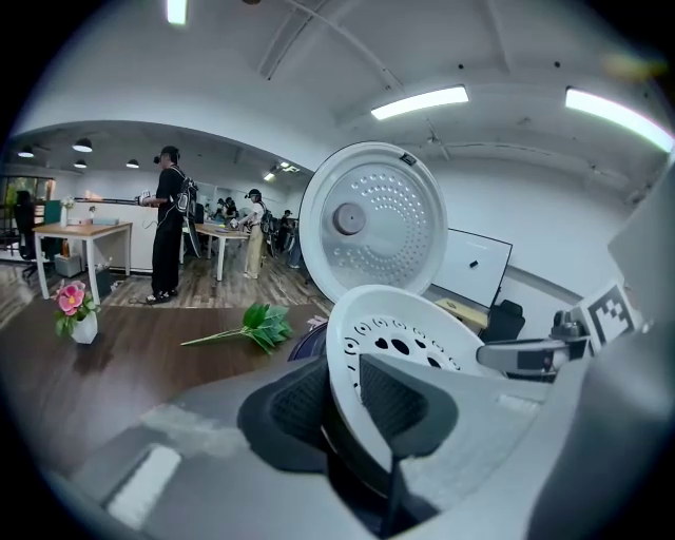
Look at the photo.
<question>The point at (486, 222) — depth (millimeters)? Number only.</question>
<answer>1837</answer>
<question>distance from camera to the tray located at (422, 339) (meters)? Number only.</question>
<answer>0.198</answer>
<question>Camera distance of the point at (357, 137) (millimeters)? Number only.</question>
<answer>2667</answer>
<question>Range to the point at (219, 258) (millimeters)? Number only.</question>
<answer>2030</answer>
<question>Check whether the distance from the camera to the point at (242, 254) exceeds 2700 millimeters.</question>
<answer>Yes</answer>
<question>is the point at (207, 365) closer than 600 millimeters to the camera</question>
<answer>Yes</answer>
